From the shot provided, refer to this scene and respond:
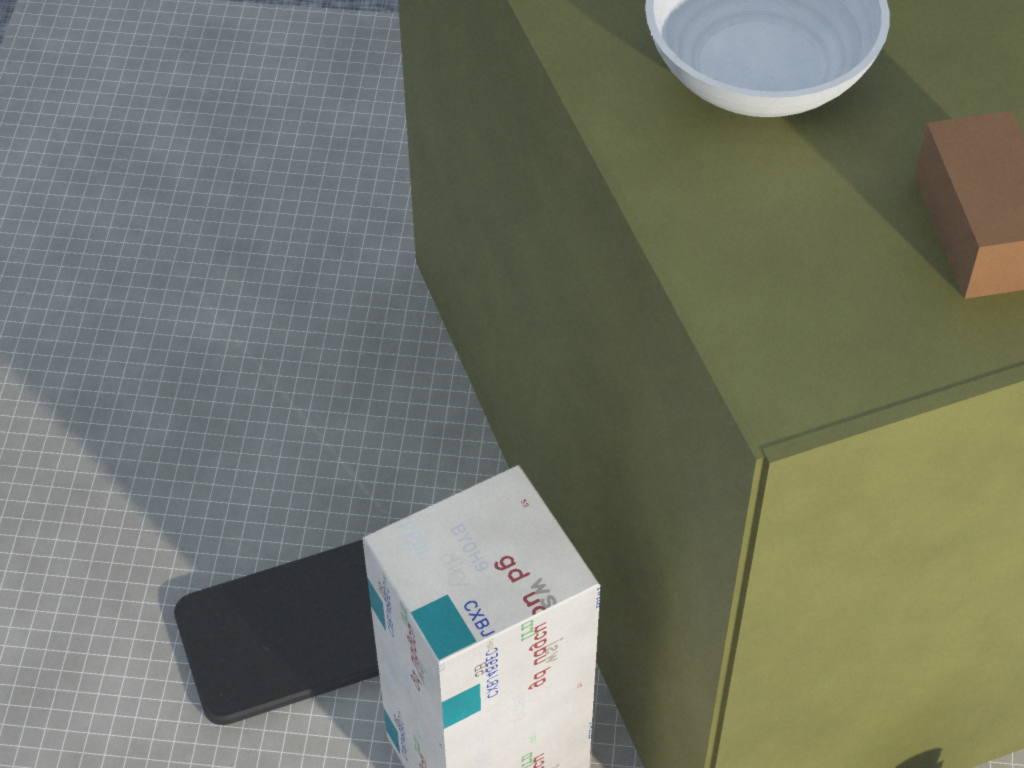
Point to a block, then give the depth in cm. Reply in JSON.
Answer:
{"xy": [977, 198], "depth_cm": 69.8}

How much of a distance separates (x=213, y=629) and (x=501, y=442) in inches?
7.32

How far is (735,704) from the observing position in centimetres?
81.1

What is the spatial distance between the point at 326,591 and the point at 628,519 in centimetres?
22.7

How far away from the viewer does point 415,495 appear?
42.10 inches

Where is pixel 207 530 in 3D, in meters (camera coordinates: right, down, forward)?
(-0.162, 0.078, 1.057)

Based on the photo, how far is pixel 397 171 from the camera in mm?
1208

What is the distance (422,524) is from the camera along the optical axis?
2.742ft

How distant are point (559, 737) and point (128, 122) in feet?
1.723

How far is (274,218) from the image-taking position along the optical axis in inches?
46.70

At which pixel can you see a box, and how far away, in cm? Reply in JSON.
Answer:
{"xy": [484, 632], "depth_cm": 80.5}

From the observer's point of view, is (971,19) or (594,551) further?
(594,551)

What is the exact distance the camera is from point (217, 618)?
1016 millimetres

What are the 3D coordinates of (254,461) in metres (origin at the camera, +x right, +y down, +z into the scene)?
(-0.140, 0.042, 1.083)

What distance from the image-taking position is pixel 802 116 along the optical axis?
76.0cm

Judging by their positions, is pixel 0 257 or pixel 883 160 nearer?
pixel 883 160

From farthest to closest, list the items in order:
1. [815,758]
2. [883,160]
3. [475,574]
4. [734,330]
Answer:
1. [815,758]
2. [475,574]
3. [883,160]
4. [734,330]

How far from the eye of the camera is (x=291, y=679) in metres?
0.995

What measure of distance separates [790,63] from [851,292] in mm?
112
